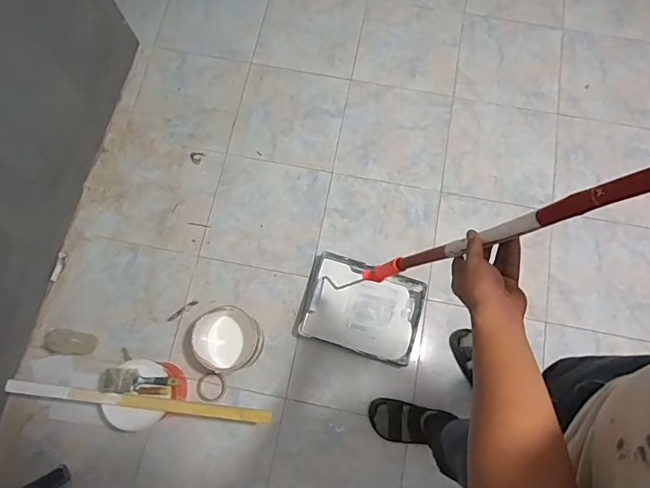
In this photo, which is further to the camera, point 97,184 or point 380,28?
point 380,28

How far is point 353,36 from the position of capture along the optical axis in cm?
171.9

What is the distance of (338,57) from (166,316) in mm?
1130

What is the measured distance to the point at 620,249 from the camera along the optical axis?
1.513 meters

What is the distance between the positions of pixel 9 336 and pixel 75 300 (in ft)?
0.707

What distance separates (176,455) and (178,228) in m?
0.705

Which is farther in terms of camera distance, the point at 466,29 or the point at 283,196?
the point at 466,29

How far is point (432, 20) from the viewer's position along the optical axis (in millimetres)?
1731

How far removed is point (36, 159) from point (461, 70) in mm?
1479

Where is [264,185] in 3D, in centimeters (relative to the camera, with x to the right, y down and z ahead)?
(-21.2, -20.5, 155.1)

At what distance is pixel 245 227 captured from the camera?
4.964 ft

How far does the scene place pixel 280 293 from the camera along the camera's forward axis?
1439 mm

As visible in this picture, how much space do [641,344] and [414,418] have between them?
2.497 feet

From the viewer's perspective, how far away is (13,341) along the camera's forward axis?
125.5 centimetres

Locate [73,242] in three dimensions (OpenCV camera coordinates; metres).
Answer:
(-0.834, -0.006, 1.471)

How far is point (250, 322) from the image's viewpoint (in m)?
1.361

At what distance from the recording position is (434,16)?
1734 mm

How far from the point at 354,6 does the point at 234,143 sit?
2.458ft

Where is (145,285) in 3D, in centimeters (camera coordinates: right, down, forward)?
(-58.4, 13.4, 144.1)

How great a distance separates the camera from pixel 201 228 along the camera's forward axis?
1.505 m

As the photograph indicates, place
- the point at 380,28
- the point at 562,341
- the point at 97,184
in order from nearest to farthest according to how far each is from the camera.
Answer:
1. the point at 562,341
2. the point at 97,184
3. the point at 380,28

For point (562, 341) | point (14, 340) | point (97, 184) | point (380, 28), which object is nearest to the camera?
point (14, 340)

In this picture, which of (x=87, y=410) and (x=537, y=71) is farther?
(x=537, y=71)
